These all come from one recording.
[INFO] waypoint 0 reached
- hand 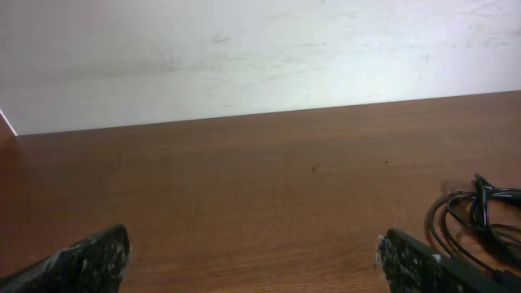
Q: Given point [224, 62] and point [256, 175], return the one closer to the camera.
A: point [256, 175]
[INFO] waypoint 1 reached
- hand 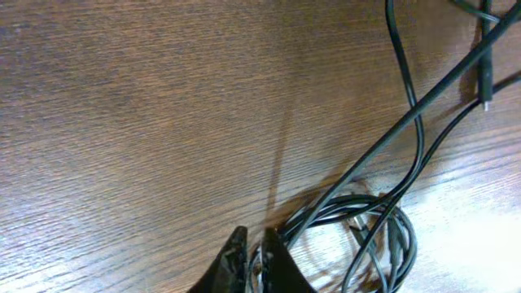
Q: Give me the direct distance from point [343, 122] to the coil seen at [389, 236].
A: 10.2 cm
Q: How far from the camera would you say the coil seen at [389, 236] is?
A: 19.8 cm
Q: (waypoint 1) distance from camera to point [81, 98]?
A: 11.6 cm
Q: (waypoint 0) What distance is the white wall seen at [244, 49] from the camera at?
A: 54.9 cm
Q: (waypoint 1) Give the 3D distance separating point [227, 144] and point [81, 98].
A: 7.0 cm
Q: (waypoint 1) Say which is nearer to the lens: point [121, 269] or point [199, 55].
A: point [199, 55]
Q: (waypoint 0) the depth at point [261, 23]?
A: 52.7 cm
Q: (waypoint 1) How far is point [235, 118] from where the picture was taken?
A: 14.0 cm
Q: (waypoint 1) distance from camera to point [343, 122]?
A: 16.0 cm
